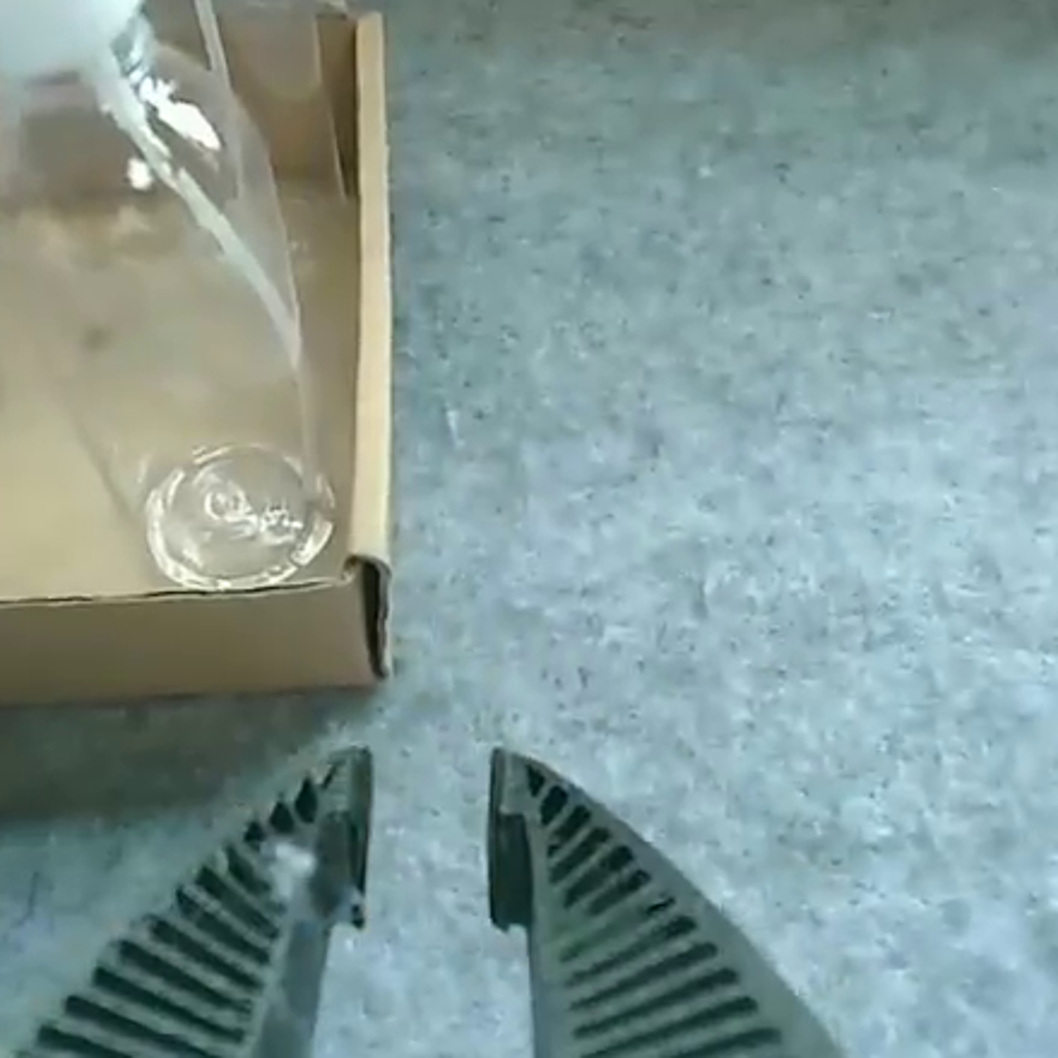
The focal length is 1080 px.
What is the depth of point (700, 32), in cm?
31.3
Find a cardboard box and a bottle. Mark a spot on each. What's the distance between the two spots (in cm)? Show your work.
Cardboard box: pixel (102, 633), depth: about 17.8 cm
Bottle: pixel (193, 270), depth: about 25.8 cm
Difference in the image plane: about 8.2 cm
Depth difference = 25.8 - 17.8 = 8.0 cm
Straight-line distance = sqrt(difference in the image plane^2 + depth difference^2) = sqrt(8.2^2 + 8.0^2) = 11.5 cm
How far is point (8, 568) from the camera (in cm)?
21.3
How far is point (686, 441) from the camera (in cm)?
22.9
